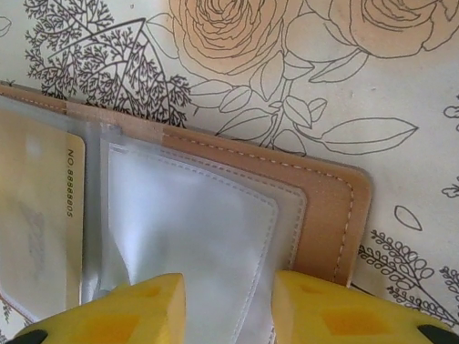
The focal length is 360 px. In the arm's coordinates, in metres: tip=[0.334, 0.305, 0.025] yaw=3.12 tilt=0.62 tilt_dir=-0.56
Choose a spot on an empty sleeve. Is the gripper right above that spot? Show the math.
Empty sleeve: pixel (197, 237)
Going straight down, the gripper lands at: (246, 276)
Error right in the image ≈ -0.016 m
Error up in the image ≈ 0.009 m
Image right, in the arm's axes = (cos(yaw), sin(yaw)) = (cos(3.12), sin(3.12)) = (-1.000, 0.022)
Image up, in the arm's axes = (-sin(yaw), cos(yaw)) = (-0.022, -1.000)
Move = error right × image right + error up × image up = -0.016 × (-1.000, 0.022) + 0.009 × (-0.022, -1.000) = (0.016, -0.009) m
New position = tip + move = (0.334, 0.305) + (0.016, -0.009) = (0.350, 0.296) m
Distance to move = √(0.016² + (-0.009)²) = 0.018 m
Lined up (within 0.02 m)? 0.018 < 0.02, so yes
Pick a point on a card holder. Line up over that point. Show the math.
Card holder: pixel (333, 209)
Going straight down, the gripper lands at: (246, 276)
Error right in the image ≈ 0.024 m
Error up in the image ≈ 0.023 m
Image right, in the arm's axes = (cos(yaw), sin(yaw)) = (cos(3.12), sin(3.12)) = (-1.000, 0.022)
Image up, in the arm's axes = (-sin(yaw), cos(yaw)) = (-0.022, -1.000)
Move = error right × image right + error up × image up = 0.024 × (-1.000, 0.022) + 0.023 × (-0.022, -1.000) = (-0.025, -0.022) m
New position = tip + move = (0.334, 0.305) + (-0.025, -0.022) = (0.309, 0.283) m
Distance to move = √((-0.025)² + (-0.022)²) = 0.033 m
Lined up before moving (within 0.02 m)? 0.033 ≥ 0.02, so no
